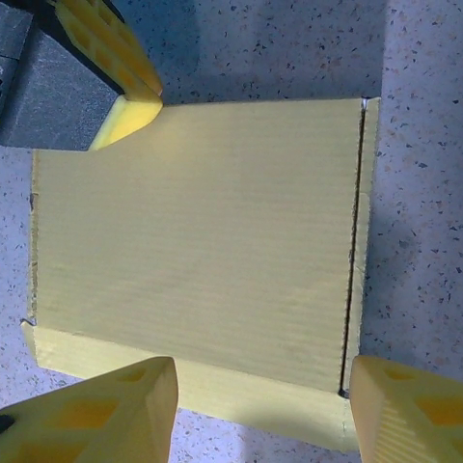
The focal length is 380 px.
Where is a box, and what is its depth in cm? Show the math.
Location: (199, 222)
Edge pixels: (187, 408), (208, 103)
Apparent size = √((208 − 187)² + (408 − 103)²) = 306 px
Actual size ≈ 15.9 cm
Depth = focal length × actual size ÷ apparent size = 380 × 15.9 ÷ 306 = 19.7 cm
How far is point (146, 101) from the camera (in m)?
0.169
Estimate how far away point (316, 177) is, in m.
0.168
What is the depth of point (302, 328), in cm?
17.1
